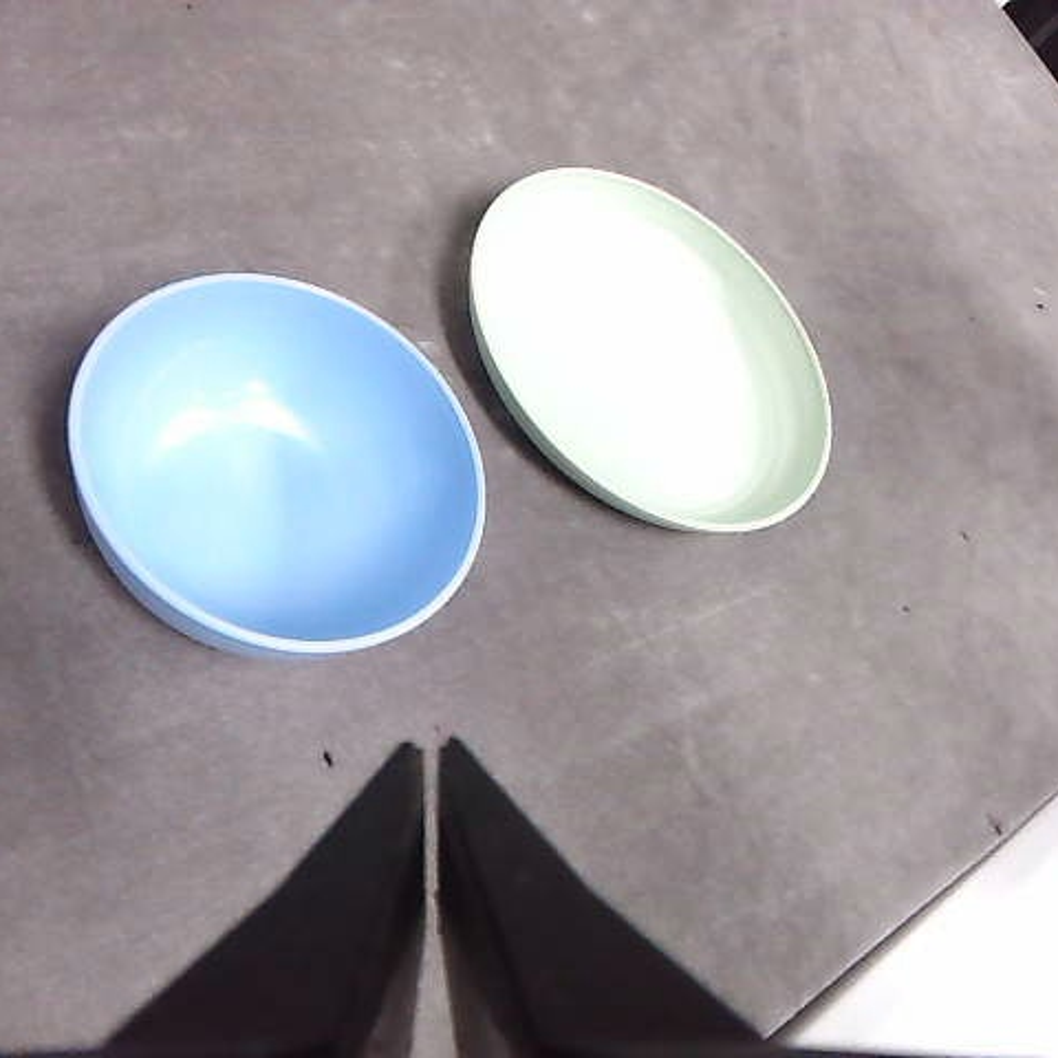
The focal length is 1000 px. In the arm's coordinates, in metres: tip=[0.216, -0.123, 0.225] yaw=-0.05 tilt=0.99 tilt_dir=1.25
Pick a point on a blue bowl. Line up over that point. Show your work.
Blue bowl: at (278, 463)
Spot straight below the gripper: (162, 1005)
Error right in the picture ≈ 0.012 m
Error up in the picture ≈ 0.178 m
Picture right, in the arm's axes = (cos(yaw), sin(yaw)) = (cos(-0.05), sin(-0.05)) = (0.999, -0.050)
Picture up, in the arm's axes = (-sin(yaw), cos(yaw)) = (0.050, 0.999)
Move = error right × picture right + error up × picture up = 0.012 × (0.999, -0.050) + 0.178 × (0.050, 0.999) = (0.021, 0.177) m
Goal = tip + move = (0.216, -0.123) + (0.021, 0.177) = (0.237, 0.054) m
Length of the move = √(0.021² + 0.177²) = 0.178 m
Lined up to begin with (within 0.02 m)? 0.178 ≥ 0.02, so no
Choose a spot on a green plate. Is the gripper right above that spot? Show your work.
Green plate: at (651, 347)
Spot straight below the gripper: (162, 1005)
Error right in the picture ≈ 0.194 m
Error up in the picture ≈ 0.307 m
Picture right, in the arm's axes = (cos(yaw), sin(yaw)) = (cos(-0.05), sin(-0.05)) = (0.999, -0.050)
Picture up, in the arm's axes = (-sin(yaw), cos(yaw)) = (0.050, 0.999)
Move = error right × picture right + error up × picture up = 0.194 × (0.999, -0.050) + 0.307 × (0.050, 0.999) = (0.209, 0.297) m
Goal = tip + move = (0.216, -0.123) + (0.209, 0.297) = (0.425, 0.174) m
Length of the move = √(0.209² + 0.297²) = 0.363 m
Lined up (within 0.02 m)? 0.363 ≥ 0.02, so no
